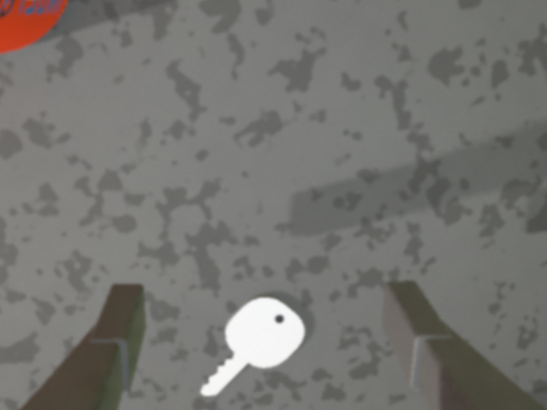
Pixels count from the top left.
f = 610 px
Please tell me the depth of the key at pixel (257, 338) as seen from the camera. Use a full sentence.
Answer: The key at pixel (257, 338) is at a depth of 21.8 centimetres.
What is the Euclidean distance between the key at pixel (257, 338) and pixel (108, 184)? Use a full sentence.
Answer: Measured in 3D, the distance from the key at pixel (257, 338) to pixel (108, 184) is 7.6 centimetres.
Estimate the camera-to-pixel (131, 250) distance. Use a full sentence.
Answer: The camera is separated from pixel (131, 250) by 20.7 centimetres.
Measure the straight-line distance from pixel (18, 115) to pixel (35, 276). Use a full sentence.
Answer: The direct distance between pixel (18, 115) and pixel (35, 276) works out to 5.6 centimetres.
